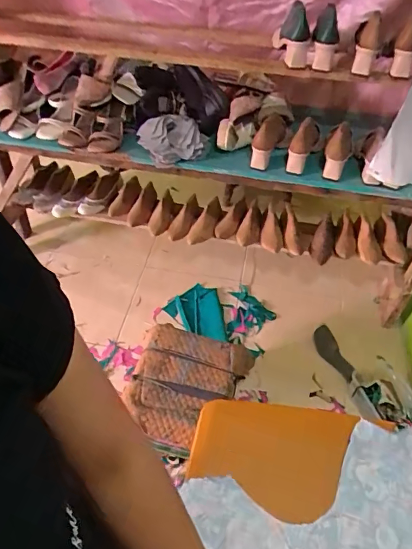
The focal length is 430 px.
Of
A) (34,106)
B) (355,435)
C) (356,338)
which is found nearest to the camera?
(355,435)

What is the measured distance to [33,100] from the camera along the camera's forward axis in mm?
1370

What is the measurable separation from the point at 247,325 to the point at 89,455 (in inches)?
51.81

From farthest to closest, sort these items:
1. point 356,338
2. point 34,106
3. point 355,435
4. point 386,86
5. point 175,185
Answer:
point 175,185
point 356,338
point 34,106
point 386,86
point 355,435

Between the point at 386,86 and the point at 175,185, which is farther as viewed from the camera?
the point at 175,185

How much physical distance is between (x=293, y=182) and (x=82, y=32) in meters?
0.868

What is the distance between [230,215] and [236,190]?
0.687 metres

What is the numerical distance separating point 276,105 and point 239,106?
0.362 feet

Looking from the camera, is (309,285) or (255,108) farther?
(309,285)

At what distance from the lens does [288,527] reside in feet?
1.737

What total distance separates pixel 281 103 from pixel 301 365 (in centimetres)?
85.1

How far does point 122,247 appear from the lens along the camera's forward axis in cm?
192.2

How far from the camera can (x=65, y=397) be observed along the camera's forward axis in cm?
32.7

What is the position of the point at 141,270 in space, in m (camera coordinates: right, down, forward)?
(-0.278, -0.015, 1.857)

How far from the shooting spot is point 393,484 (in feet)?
1.896

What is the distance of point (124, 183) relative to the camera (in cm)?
180.5

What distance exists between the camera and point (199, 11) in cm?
135.3

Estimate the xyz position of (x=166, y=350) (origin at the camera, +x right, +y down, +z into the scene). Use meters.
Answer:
(-0.113, 0.215, 1.223)

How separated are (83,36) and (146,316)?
1000 mm

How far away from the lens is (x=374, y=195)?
1.222 meters

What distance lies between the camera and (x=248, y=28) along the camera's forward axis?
1.337 meters

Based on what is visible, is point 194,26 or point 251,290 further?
point 251,290

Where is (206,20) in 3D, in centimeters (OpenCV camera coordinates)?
(0.1, -80.8, 137.2)
